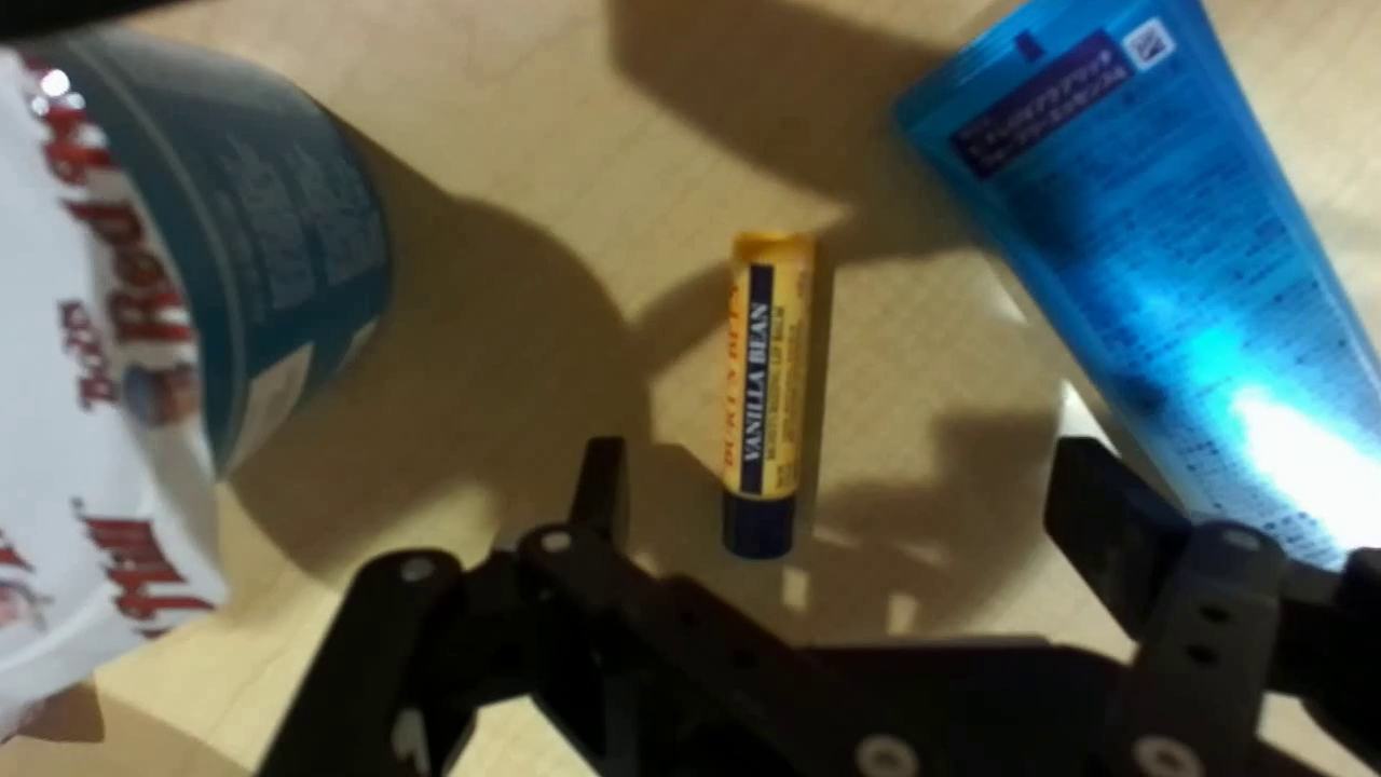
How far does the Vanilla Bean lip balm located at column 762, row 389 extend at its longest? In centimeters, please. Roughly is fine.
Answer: 7
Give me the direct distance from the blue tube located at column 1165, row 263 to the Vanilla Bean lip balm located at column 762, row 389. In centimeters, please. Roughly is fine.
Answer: 8
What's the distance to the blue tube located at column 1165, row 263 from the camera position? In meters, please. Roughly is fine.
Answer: 0.14
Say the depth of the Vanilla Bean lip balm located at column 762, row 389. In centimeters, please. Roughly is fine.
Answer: 15
